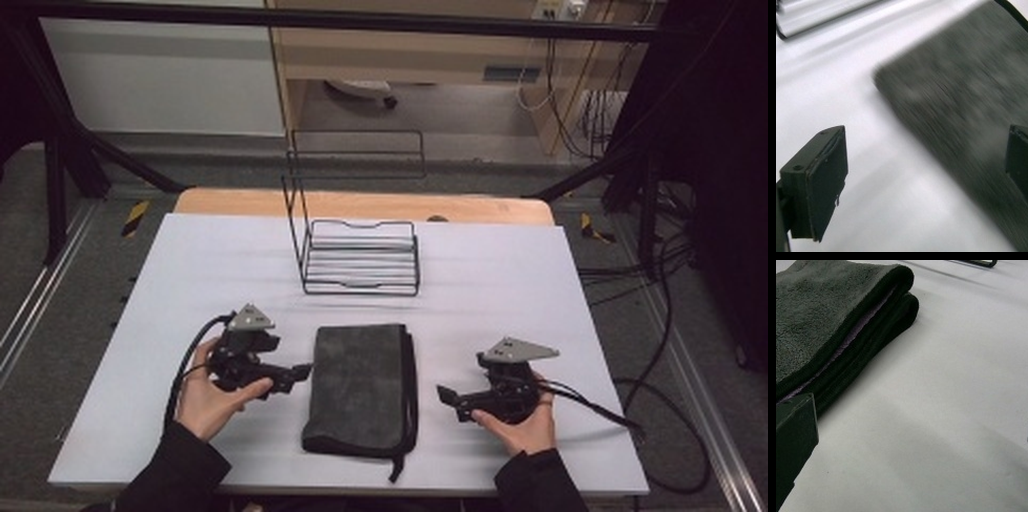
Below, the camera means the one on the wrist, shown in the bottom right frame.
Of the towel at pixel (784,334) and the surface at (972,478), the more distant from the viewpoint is the towel at pixel (784,334).
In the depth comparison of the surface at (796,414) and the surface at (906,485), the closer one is the surface at (796,414).
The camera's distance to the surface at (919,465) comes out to 12 centimeters.
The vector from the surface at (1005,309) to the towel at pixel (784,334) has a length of 16 centimeters.
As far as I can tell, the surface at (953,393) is 14 centimeters from the camera.
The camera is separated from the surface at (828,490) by 12 centimeters.
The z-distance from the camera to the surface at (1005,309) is 17 centimeters.
